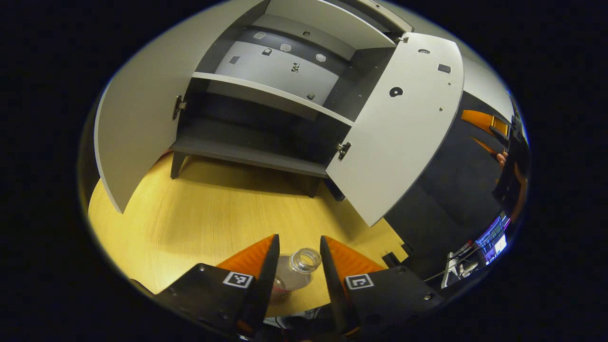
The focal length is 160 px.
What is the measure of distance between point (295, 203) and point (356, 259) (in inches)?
16.27

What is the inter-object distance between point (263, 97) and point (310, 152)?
11.73 inches

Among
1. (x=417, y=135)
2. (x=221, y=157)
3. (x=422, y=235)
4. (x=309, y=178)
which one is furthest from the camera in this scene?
(x=422, y=235)

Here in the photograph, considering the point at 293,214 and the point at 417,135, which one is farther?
the point at 293,214

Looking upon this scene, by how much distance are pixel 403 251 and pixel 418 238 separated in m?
0.298

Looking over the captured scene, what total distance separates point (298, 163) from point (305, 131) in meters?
0.228

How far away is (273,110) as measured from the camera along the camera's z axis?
1.723 ft

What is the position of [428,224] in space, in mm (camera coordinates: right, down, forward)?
(816, 383, 687)

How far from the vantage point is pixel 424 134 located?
0.231 meters

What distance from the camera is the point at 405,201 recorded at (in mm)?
796

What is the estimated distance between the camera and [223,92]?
1.394ft

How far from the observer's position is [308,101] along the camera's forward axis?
310 millimetres

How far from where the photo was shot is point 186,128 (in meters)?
0.323

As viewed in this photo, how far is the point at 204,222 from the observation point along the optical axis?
28.9cm

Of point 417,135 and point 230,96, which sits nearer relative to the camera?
point 417,135

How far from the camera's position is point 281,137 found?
0.581m

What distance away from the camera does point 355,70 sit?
436 millimetres

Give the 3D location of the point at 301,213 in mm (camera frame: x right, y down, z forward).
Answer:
(-5, 148, 472)

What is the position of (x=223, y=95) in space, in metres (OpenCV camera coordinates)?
(-0.294, -0.324, 0.430)

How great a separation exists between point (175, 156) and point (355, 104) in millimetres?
551

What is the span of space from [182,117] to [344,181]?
471 millimetres

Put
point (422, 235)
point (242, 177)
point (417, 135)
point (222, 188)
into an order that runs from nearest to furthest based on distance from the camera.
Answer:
point (417, 135) < point (222, 188) < point (242, 177) < point (422, 235)

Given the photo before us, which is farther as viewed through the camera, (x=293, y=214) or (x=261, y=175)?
(x=261, y=175)
